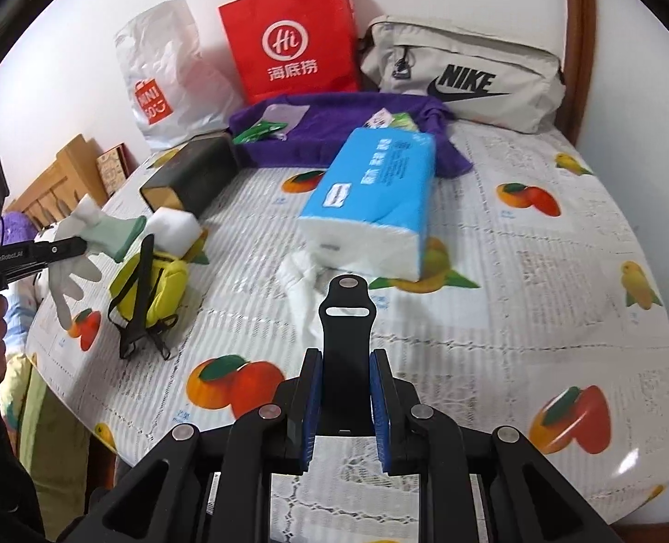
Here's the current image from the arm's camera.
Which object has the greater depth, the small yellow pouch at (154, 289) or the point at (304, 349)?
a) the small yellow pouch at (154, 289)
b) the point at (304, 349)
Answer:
a
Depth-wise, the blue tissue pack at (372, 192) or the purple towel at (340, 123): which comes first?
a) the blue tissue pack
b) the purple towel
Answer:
a
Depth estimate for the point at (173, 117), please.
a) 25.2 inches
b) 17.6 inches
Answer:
b
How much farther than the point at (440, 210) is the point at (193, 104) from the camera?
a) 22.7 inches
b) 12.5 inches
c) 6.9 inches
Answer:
c
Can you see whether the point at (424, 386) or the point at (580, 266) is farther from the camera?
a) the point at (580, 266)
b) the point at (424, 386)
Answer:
a
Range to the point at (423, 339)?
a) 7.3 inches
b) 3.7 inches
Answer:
a
